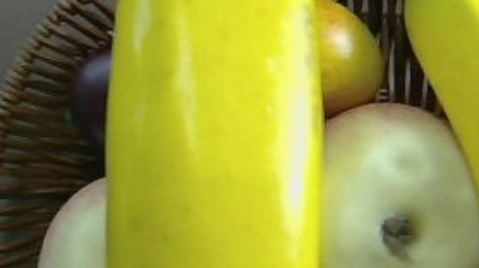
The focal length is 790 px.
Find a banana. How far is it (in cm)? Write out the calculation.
Position in the image: (213, 155)
Endpoints: (109, 114), (320, 114)
Size in pixels = 320 - 109 = 211 px
Physical size ~ 3.5 cm
Depth = focal length * physical size / size in pixels = 790 * 3.5 / 211 = 13.1 cm
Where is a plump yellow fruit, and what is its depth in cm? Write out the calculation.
Position in the image: (351, 59)
Endpoints: (345, 8), (355, 105)
Size in pixels = sqrt((355 - 345)**2 + (105 - 8)**2) = 98 px
Physical size ~ 3.7 cm
Depth = focal length * physical size / size in pixels = 790 * 3.7 / 98 = 29.8 cm
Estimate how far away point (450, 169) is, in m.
0.257
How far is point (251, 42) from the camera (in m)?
0.129
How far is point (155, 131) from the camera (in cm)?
12.5
